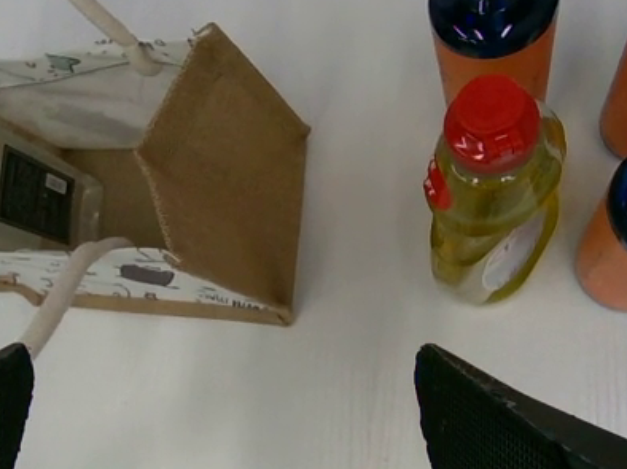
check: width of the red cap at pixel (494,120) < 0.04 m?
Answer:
yes
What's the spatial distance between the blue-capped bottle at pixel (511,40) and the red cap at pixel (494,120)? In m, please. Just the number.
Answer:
0.099
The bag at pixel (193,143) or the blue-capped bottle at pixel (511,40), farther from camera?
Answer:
bag
